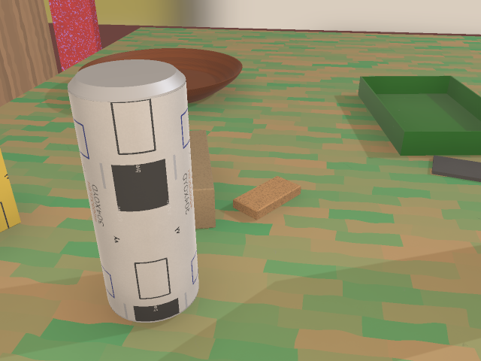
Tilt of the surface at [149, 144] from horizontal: 90°
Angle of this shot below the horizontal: 29°
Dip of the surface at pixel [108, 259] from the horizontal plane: 90°
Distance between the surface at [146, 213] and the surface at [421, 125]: 37.8 centimetres
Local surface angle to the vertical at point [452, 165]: 90°
